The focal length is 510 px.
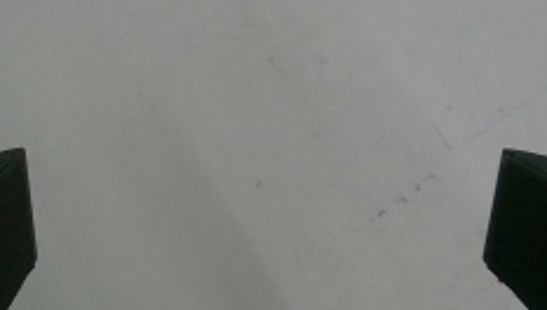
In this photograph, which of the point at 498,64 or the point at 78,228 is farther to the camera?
the point at 498,64

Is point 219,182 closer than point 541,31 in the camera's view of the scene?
Yes

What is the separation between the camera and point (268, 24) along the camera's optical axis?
241 millimetres

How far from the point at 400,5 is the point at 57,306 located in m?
0.210

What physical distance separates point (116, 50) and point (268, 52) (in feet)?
0.232

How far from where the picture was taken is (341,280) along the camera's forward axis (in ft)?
0.760

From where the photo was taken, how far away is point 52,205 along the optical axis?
0.213 meters

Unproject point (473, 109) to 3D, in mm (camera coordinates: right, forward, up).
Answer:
(93, 254, 22)

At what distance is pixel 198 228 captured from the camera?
223 millimetres

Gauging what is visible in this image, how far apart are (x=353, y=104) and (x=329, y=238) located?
0.063m

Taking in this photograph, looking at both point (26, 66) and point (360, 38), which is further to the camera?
point (360, 38)

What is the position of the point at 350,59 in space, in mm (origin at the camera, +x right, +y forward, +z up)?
(36, 246, 45)

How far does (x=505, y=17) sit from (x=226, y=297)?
0.625 ft

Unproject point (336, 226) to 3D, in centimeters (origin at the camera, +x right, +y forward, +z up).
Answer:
(2.7, 23.4, -3.2)

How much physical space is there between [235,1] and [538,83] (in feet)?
0.497

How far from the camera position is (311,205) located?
0.767 feet

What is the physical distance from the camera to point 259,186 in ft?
0.757

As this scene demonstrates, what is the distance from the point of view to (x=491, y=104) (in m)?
0.256

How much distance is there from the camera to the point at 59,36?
223 millimetres

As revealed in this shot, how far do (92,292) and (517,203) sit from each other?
0.573ft

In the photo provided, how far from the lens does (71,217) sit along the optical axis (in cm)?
21.4
